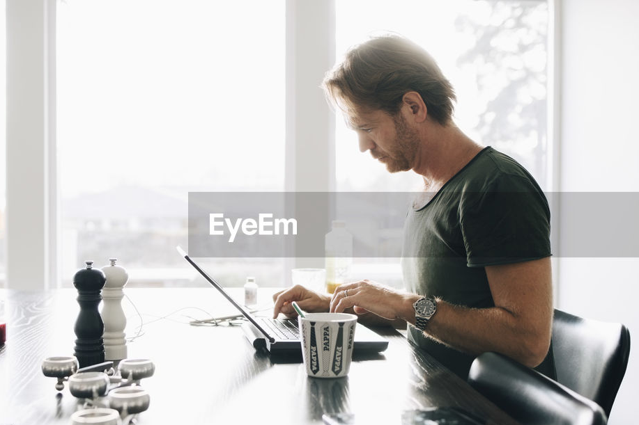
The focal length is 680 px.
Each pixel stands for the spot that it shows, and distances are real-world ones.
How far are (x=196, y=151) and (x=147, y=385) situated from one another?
243 centimetres

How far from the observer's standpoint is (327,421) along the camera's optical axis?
0.88 meters

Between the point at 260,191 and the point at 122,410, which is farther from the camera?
the point at 260,191

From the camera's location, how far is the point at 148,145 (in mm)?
3404

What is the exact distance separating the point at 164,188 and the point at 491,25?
1861mm

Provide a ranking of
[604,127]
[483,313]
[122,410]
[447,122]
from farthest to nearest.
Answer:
[604,127] → [447,122] → [483,313] → [122,410]

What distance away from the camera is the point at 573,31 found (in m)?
3.33

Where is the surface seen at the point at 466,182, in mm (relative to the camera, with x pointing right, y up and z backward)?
(314, 64, -1457)

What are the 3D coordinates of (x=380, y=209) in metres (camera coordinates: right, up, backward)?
(0.31, 0.01, -3.48)

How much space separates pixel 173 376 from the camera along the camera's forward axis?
116 cm

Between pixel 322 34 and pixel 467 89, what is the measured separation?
2.59 ft

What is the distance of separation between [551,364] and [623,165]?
169 cm

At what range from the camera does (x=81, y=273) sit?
122cm

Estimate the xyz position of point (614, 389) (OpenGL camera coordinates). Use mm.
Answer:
(520, -314, -1198)

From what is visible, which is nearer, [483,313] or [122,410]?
[122,410]

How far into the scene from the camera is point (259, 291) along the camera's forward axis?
2.39 meters

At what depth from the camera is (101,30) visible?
3.39m

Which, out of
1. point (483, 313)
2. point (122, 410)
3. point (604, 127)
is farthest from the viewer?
point (604, 127)

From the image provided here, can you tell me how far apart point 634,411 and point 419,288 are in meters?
1.64

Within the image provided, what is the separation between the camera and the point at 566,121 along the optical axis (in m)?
3.40

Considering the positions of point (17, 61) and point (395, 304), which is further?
point (17, 61)

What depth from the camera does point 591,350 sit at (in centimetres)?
128

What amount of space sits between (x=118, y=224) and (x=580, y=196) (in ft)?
7.33
